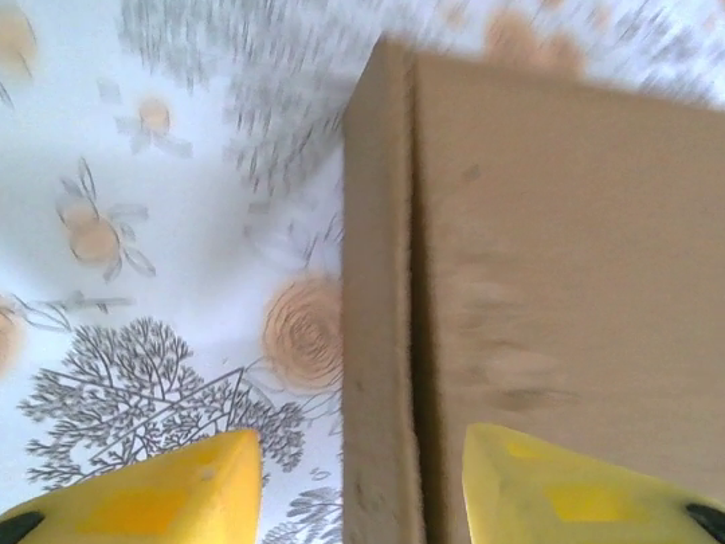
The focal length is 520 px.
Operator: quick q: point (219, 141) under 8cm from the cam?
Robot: no
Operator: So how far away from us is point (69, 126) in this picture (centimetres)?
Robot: around 14.6cm
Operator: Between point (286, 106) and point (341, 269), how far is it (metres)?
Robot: around 0.062m
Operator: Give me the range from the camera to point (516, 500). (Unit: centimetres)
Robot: around 6.6cm
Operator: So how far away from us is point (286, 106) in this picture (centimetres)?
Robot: around 18.6cm
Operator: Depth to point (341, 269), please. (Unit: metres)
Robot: around 0.195m
